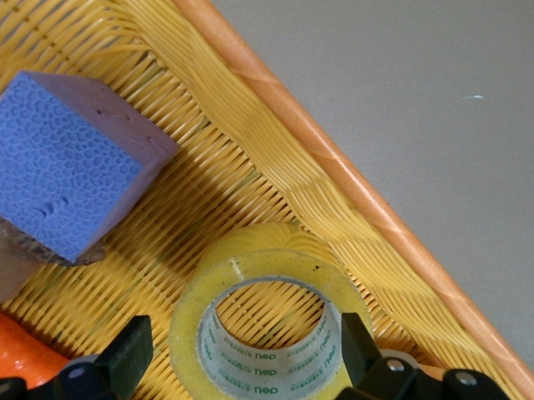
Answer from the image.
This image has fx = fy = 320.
**Of the tape seen at (267, 326) and the tray seen at (275, 132), which do my fingertips lie closer to? Use a full sentence.**
From the fingertips, the nearer of the tape seen at (267, 326) and the tray seen at (275, 132) is the tape.

